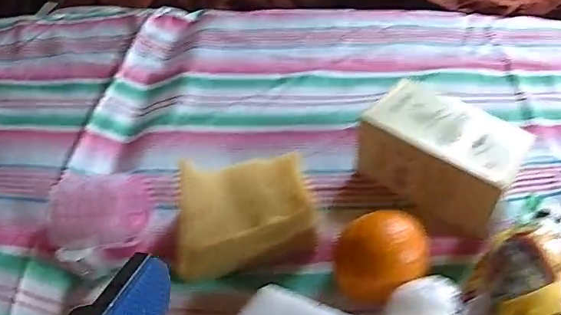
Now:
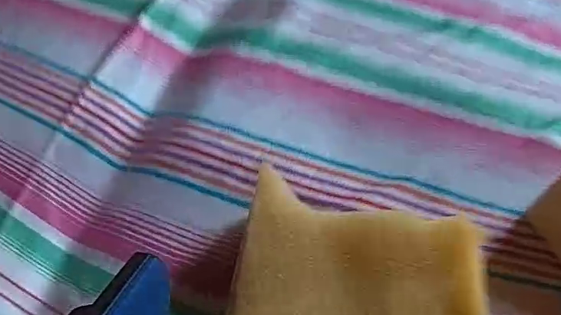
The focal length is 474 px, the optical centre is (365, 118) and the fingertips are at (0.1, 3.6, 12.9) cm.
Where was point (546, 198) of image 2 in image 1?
[361, 153]
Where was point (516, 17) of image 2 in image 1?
[334, 60]
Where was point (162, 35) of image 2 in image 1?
[104, 134]
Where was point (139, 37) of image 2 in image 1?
[88, 138]
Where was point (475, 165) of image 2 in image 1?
[316, 153]
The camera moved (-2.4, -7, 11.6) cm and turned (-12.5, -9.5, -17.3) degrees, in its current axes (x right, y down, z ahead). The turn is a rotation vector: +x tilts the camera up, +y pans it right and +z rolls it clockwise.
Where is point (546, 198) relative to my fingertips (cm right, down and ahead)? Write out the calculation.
Match in image 1: (361, 153)
Lens distortion: significant, but it mostly cancels in the depth
With the camera's turn undone = (361, 153) rotated by (12.5, 9.5, 17.3) degrees = (445, 59)
Parallax in y = 59 − 198 = -139 px
Pixels from centre = 59 − 118 = -59 px
Depth = (focal length × move down − pixels from centre × move ahead) / parallax = (474 × (-7) − (-59) × 11.6) / (-139) = (-3318 − (-684.4)) / (-139) = -2633.6 / (-139) = 18.9 cm
Right of the camera ≈ 7.8 cm
Down from the camera ≈ 3.4 cm
From the fingertips = (right, down, depth) − fingertips = (7.8, 3.4, 18.9) − (0.1, 3.6, 12.9) = (7.7, -0.2, 6.0) cm
Between the fingers? no
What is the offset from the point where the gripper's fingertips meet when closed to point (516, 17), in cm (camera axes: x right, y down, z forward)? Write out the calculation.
Match in image 1: (334, 60)
Lens distortion: too large to triangulate
Depth by eye ≈ 26.8 cm
Right of the camera ≈ 9.0 cm
Down from the camera ≈ -6.1 cm
From the fingertips = (right, down, depth) − fingertips = (9.0, -6.1, 26.8) − (0.1, 3.6, 12.9) = (8.9, -9.7, 13.9) cm
Between the fingers? no
